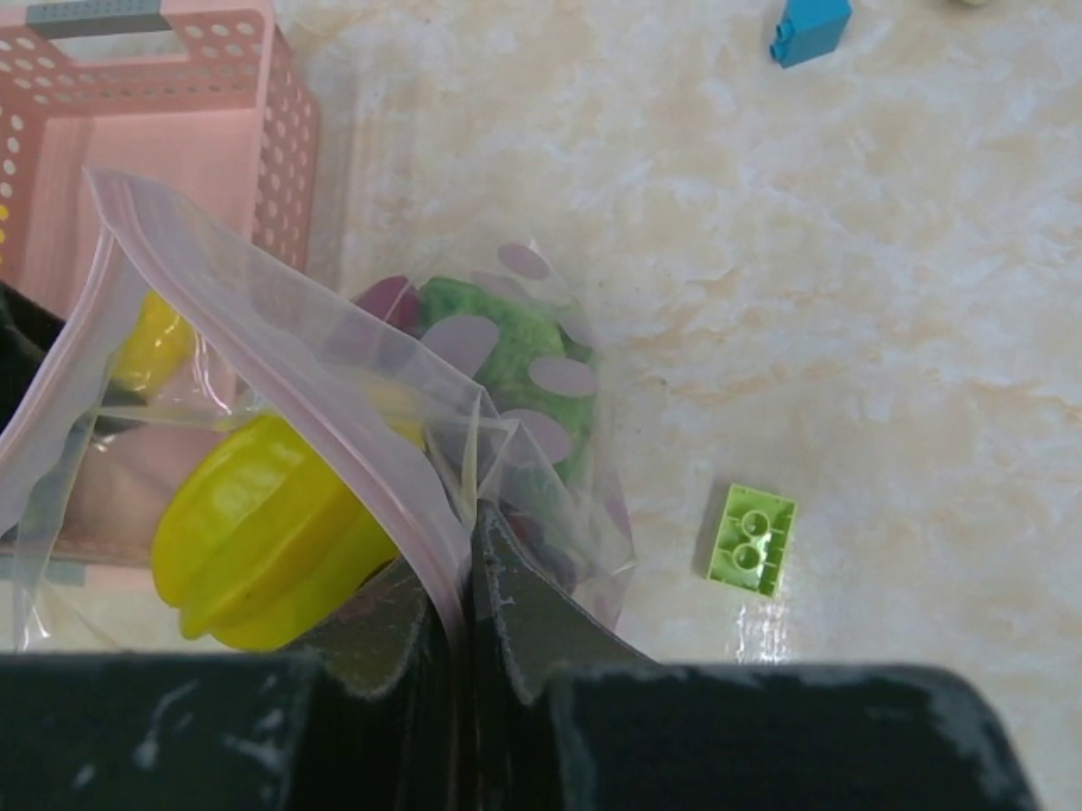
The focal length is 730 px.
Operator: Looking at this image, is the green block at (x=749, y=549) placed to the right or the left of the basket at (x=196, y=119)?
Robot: right
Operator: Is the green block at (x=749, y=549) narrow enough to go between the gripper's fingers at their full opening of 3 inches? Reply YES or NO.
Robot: YES
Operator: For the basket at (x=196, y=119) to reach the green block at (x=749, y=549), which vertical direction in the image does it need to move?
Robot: down
